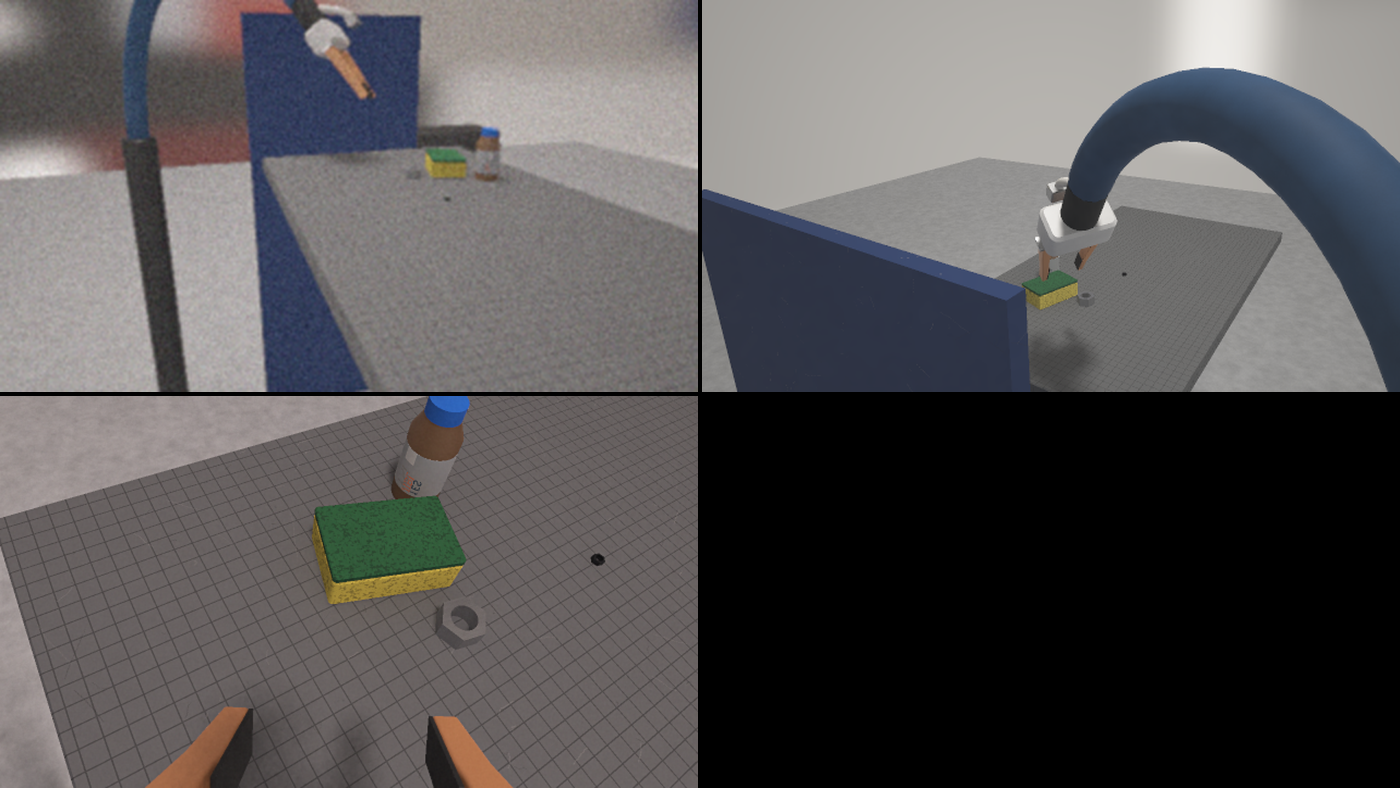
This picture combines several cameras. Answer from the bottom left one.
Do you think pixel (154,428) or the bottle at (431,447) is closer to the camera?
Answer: The bottle at (431,447) is closer.
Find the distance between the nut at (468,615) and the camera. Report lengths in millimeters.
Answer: 325 mm from the camera.
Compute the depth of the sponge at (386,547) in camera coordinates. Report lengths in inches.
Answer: I'd estimate 12.2 in.
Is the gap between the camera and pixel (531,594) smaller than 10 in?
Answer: No.
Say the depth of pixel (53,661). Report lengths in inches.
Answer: Somewhere near 10.8 in.
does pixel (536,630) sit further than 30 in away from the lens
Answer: No.
